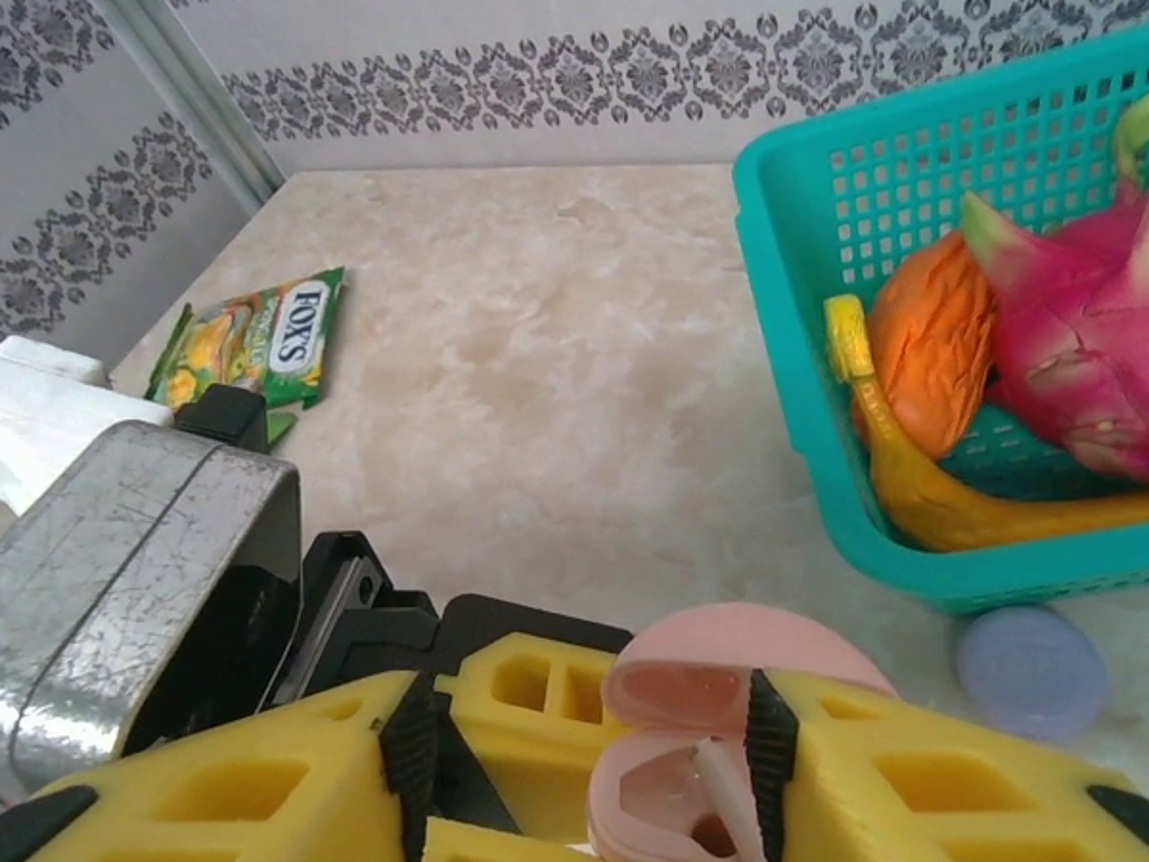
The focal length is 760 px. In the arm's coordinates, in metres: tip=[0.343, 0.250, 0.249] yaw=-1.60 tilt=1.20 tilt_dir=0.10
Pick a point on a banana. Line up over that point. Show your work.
Banana: at (971, 512)
Where the gripper would land: (655, 784)
Gap right in the image ~ 0.099 m
Gap up in the image ~ 0.135 m
Image right, in the arm's axes = (cos(yaw), sin(yaw)) = (cos(-1.60), sin(-1.60)) = (-0.029, -1.000)
Image up, in the arm's axes = (-sin(yaw), cos(yaw)) = (1.000, -0.029)
Move = gap right * image right + gap up * image up = 0.099 * (-0.029, -1.000) + 0.135 * (1.000, -0.029) = (0.132, -0.103) m
Target = tip + move = (0.343, 0.250) + (0.132, -0.103) = (0.475, 0.147) m
Distance to move = sqrt(0.132**2 + (-0.103)**2) = 0.167 m
Lined up before moving (within 0.02 m)? 0.167 >= 0.02, so no
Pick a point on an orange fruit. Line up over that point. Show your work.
Orange fruit: at (933, 340)
Where the gripper would land: (655, 784)
Gap right in the image ~ 0.106 m
Gap up in the image ~ 0.210 m
Image right, in the arm's axes = (cos(yaw), sin(yaw)) = (cos(-1.60), sin(-1.60)) = (-0.029, -1.000)
Image up, in the arm's axes = (-sin(yaw), cos(yaw)) = (1.000, -0.029)
Move = gap right * image right + gap up * image up = 0.106 * (-0.029, -1.000) + 0.210 * (1.000, -0.029) = (0.207, -0.112) m
Target = tip + move = (0.343, 0.250) + (0.207, -0.112) = (0.550, 0.138) m
Distance to move = sqrt(0.207**2 + (-0.112)**2) = 0.235 m
Lined up before moving (within 0.02 m)? 0.235 >= 0.02, so no
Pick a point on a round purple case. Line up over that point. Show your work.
Round purple case: at (1033, 669)
Where the gripper would land: (655, 784)
Gap right in the image ~ 0.105 m
Gap up in the image ~ 0.080 m
Image right, in the arm's axes = (cos(yaw), sin(yaw)) = (cos(-1.60), sin(-1.60)) = (-0.029, -1.000)
Image up, in the arm's axes = (-sin(yaw), cos(yaw)) = (1.000, -0.029)
Move = gap right * image right + gap up * image up = 0.105 * (-0.029, -1.000) + 0.080 * (1.000, -0.029) = (0.077, -0.107) m
Target = tip + move = (0.343, 0.250) + (0.077, -0.107) = (0.420, 0.143) m
Distance to move = sqrt(0.077**2 + (-0.107)**2) = 0.132 m
Lined up before moving (within 0.02 m)? 0.132 >= 0.02, so no
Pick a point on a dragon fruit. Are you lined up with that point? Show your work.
Dragon fruit: at (1105, 340)
Where the gripper would land: (655, 784)
Gap right in the image ~ 0.155 m
Gap up in the image ~ 0.171 m
Image right, in the arm's axes = (cos(yaw), sin(yaw)) = (cos(-1.60), sin(-1.60)) = (-0.029, -1.000)
Image up, in the arm's axes = (-sin(yaw), cos(yaw)) = (1.000, -0.029)
Move = gap right * image right + gap up * image up = 0.155 * (-0.029, -1.000) + 0.171 * (1.000, -0.029) = (0.167, -0.160) m
Target = tip + move = (0.343, 0.250) + (0.167, -0.160) = (0.510, 0.090) m
Distance to move = sqrt(0.167**2 + (-0.160)**2) = 0.231 m
Lined up (within 0.02 m)? 0.231 >= 0.02, so no
